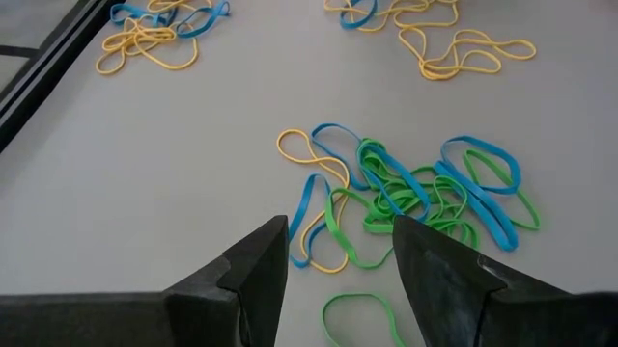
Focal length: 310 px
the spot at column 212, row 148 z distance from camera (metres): 0.28
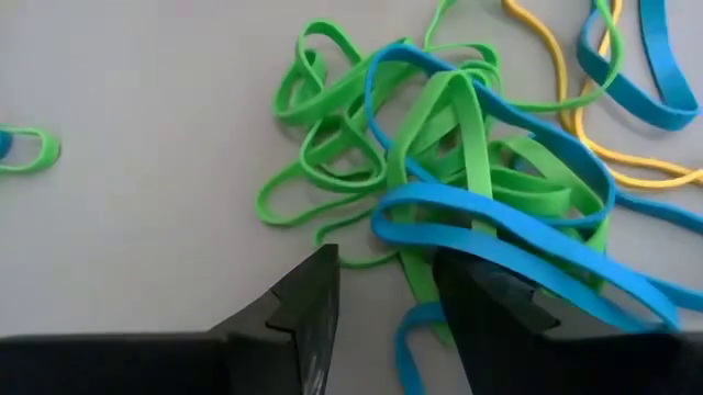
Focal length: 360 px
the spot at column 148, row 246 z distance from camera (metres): 0.12
